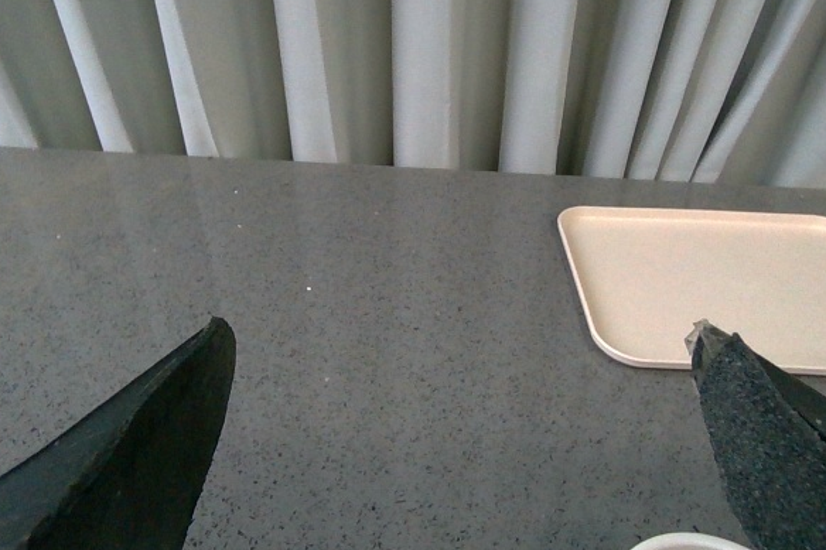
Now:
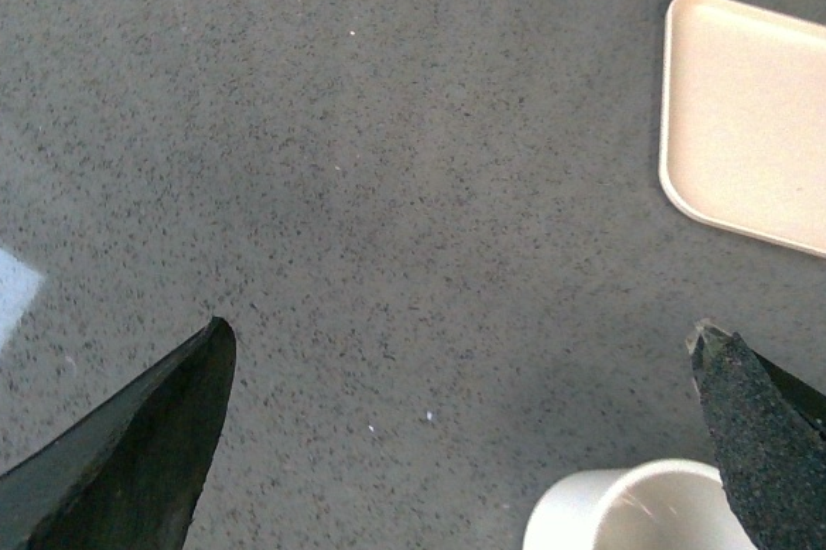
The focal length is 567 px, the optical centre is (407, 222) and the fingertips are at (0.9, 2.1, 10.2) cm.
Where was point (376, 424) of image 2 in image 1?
out of view
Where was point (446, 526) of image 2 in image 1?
out of view
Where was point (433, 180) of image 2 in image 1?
[397, 385]
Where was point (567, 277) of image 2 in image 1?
[540, 441]
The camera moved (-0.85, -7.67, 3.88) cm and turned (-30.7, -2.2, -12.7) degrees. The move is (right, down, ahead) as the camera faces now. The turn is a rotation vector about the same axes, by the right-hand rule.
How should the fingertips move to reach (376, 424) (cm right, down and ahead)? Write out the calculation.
In image 1: out of view, so can't triangulate
Depth ≈ 29.0 cm
Right of the camera = (x - centre x) × depth / focal length = (376 - 407) × 29.0 / 567 = -1.6 cm
Down from the camera = (y - centre y) × depth / focal length = (424 - 222) × 29.0 / 567 = 10.3 cm
From the fingertips = (right, down, depth) - fingertips = (-1.6, 10.3, 29.0) - (0.9, 2.1, 10.2) = (-2.5, 8.2, 18.8) cm
Between the fingers? no
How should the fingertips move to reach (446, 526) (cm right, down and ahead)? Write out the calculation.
In image 1: out of view, so can't triangulate
Depth ≈ 27.6 cm
Right of the camera ≈ 1.9 cm
Down from the camera ≈ 15.0 cm
From the fingertips = (right, down, depth) - fingertips = (1.9, 15.0, 27.6) - (0.9, 2.1, 10.2) = (1.0, 12.9, 17.4) cm
Between the fingers? no
